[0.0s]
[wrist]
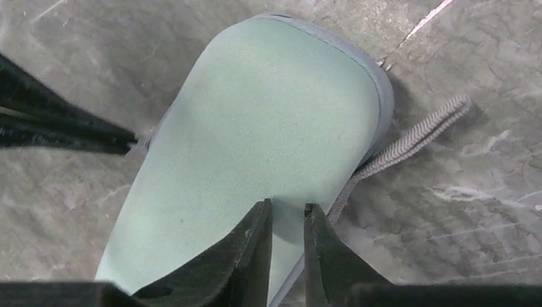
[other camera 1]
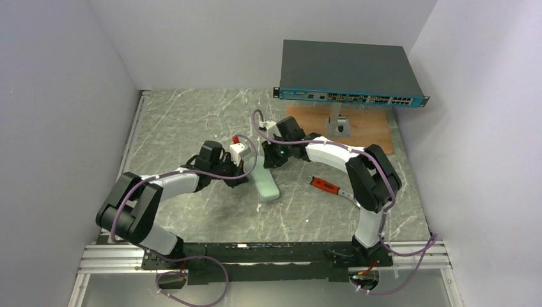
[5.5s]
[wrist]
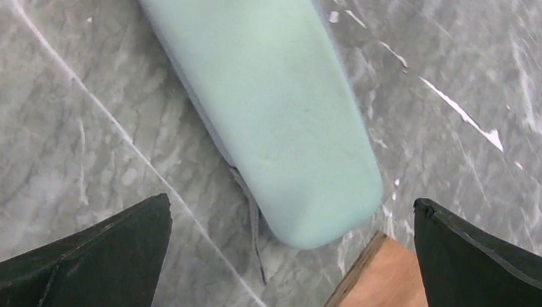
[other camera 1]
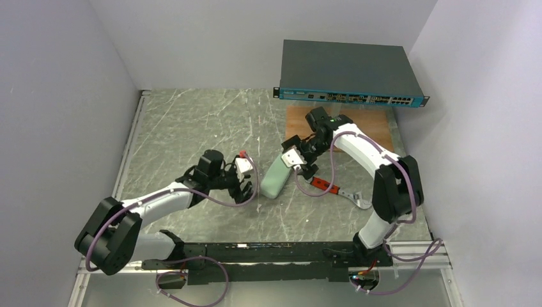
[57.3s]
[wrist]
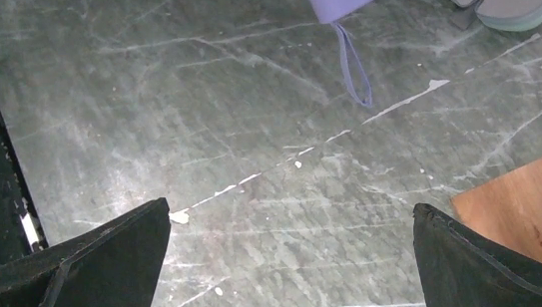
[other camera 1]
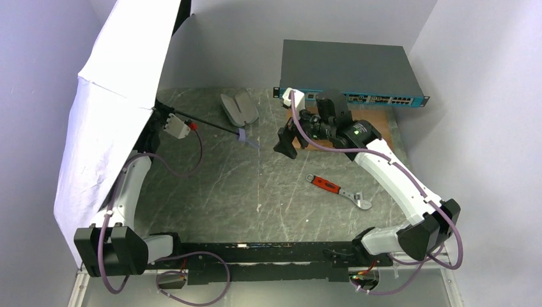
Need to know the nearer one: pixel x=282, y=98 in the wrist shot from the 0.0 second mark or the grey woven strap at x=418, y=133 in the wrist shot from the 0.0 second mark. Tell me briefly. Looks like pixel x=282, y=98 in the wrist shot from the 0.0 second mark.
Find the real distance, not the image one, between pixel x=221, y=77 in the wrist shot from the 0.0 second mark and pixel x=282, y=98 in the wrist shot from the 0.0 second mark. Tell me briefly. Close to 23 millimetres.
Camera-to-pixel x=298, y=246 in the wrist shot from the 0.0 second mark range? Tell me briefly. Looks like 155 millimetres.
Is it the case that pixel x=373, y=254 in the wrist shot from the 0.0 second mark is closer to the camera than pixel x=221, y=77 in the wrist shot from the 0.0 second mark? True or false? false
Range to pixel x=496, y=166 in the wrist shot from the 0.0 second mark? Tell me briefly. It's 162 millimetres away.
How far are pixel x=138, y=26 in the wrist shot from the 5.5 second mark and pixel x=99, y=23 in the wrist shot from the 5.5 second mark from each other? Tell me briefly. Roughly 18 millimetres in a straight line.
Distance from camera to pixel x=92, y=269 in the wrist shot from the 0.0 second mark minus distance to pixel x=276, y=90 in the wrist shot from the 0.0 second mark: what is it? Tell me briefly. That's about 109 millimetres.
